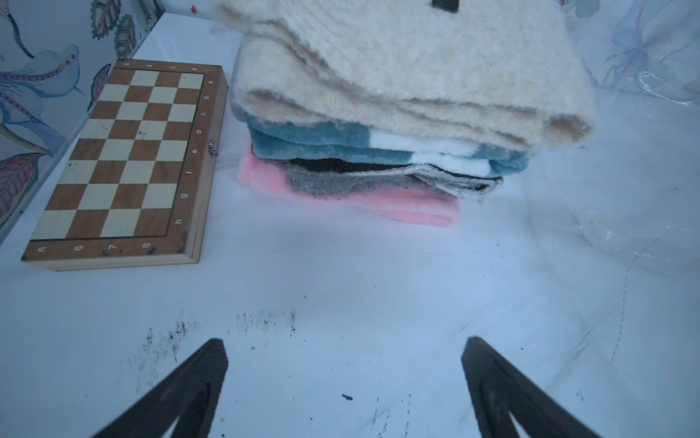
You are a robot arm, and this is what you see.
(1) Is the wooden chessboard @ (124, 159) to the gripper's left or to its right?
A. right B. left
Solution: B. left
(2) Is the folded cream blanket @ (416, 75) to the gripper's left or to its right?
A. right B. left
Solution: A. right
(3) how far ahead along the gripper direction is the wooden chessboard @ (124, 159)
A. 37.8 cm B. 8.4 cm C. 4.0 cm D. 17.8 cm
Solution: D. 17.8 cm
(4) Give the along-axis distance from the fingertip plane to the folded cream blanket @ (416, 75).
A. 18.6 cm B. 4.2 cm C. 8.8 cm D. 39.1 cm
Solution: C. 8.8 cm
